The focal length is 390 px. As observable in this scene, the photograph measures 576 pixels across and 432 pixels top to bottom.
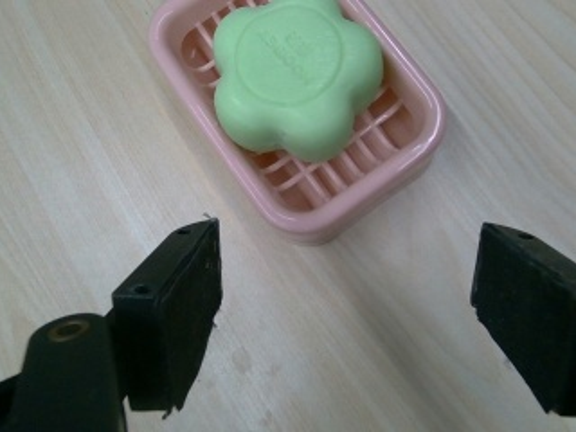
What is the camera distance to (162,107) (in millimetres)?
202

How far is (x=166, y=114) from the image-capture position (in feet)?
0.659

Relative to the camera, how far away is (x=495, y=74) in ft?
0.582

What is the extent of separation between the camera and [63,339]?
6.3 centimetres

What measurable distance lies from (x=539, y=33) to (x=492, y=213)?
0.293 feet

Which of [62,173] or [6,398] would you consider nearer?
[6,398]

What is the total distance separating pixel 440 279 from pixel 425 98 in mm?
78

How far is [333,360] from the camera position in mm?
171

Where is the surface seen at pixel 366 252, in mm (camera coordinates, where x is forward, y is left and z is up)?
(176, -36, -17)

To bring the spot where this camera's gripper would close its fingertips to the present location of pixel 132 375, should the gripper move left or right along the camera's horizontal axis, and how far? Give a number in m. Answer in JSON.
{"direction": "left", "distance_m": 0.042}

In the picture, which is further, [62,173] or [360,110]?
[62,173]

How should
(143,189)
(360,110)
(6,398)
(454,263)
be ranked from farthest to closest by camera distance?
(143,189) → (454,263) → (360,110) → (6,398)

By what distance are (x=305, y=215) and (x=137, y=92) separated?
11.9 cm

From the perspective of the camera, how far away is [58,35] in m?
0.218

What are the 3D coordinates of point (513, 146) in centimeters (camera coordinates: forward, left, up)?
(17.2, -10.3, 3.2)

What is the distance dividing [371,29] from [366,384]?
0.150m

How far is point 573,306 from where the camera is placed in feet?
0.207

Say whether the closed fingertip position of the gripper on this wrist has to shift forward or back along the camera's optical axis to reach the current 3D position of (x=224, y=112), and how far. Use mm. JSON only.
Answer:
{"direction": "forward", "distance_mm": 32}

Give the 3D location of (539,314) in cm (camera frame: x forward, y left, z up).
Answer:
(7.2, -4.8, -1.9)

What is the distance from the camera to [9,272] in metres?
0.200

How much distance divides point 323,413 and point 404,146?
0.121m

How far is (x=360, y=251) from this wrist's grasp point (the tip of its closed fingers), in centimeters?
6.8

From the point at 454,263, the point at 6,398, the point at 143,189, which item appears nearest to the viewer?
the point at 6,398

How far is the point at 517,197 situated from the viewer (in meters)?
0.169

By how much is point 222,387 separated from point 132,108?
0.144 m

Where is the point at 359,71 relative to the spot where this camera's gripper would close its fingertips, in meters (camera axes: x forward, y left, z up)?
(0.026, -0.010, 0.058)

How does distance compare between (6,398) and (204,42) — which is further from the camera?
(204,42)
